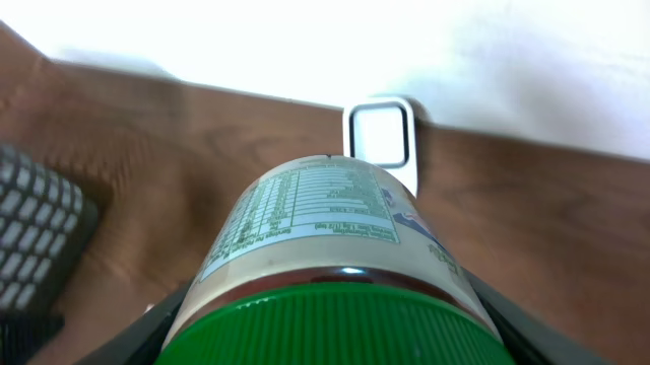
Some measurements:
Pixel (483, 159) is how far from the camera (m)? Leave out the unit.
0.453
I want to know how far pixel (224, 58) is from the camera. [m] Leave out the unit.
0.527
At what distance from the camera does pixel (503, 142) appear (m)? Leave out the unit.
0.458
